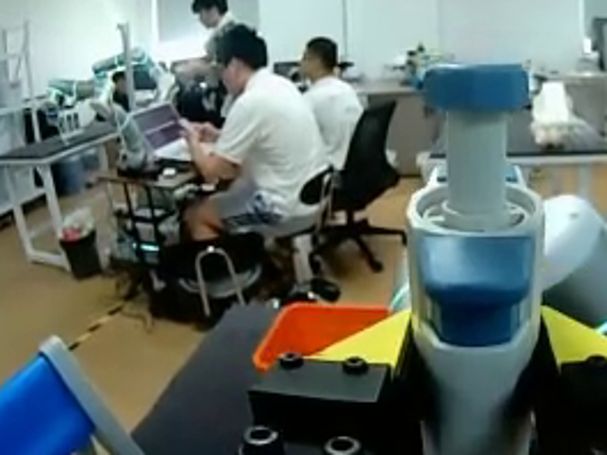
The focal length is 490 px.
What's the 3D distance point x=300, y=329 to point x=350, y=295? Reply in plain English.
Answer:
I'd say 174 cm.
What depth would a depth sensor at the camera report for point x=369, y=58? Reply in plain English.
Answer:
Roughly 496 cm.
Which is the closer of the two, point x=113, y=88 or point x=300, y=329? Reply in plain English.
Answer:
Point x=300, y=329, it seems.
